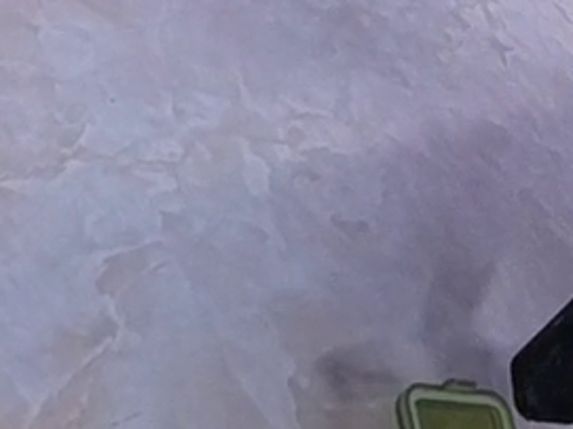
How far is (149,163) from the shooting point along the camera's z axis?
16.3 cm

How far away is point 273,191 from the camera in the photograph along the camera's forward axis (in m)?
0.180

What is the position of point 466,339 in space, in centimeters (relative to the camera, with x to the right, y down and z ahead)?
(4.6, 3.1, 18.7)

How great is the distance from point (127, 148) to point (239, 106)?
0.040m

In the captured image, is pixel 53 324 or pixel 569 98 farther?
pixel 569 98

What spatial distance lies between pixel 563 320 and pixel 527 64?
0.207 m

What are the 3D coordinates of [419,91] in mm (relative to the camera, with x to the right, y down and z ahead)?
(46, -43, 255)

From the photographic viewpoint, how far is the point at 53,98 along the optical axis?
0.159 metres

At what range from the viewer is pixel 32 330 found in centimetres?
12.3

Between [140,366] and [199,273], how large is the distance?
0.027 metres

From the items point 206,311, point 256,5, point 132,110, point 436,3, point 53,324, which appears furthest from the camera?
point 436,3

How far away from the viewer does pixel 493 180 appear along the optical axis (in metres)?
0.246

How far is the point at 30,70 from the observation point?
0.528 ft

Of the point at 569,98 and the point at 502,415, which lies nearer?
the point at 502,415

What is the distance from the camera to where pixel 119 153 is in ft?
0.524

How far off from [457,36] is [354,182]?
137 millimetres

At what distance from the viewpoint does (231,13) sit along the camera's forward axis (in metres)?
0.219

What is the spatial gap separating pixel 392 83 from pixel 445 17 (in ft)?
0.279

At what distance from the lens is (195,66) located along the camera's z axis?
19.4 centimetres

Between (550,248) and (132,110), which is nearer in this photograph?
(132,110)

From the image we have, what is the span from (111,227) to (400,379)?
0.238 ft

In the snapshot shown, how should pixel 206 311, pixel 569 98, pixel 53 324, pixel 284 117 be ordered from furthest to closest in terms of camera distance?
pixel 569 98 > pixel 284 117 > pixel 206 311 > pixel 53 324

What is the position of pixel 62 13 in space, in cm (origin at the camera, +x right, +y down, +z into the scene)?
(-5.5, -5.2, 17.8)
